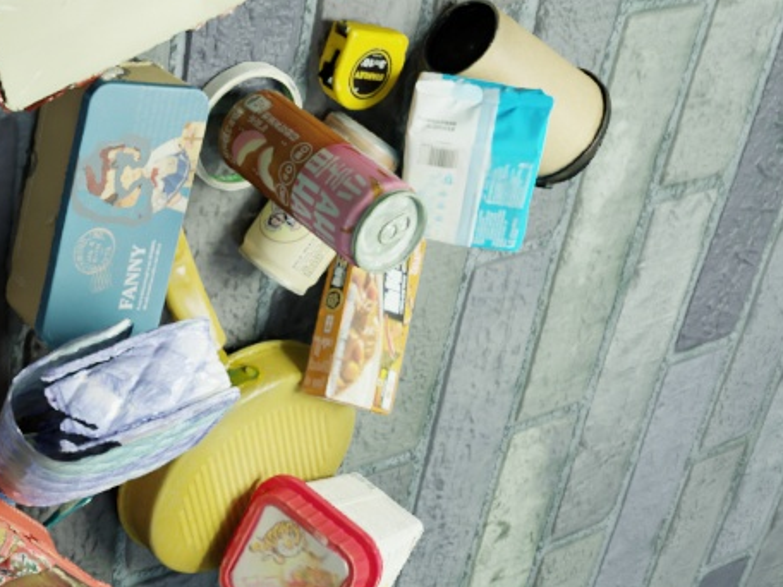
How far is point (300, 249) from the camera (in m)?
1.03
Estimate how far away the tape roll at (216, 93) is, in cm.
101.9
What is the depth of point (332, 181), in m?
0.93
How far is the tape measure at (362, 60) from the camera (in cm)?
103.4
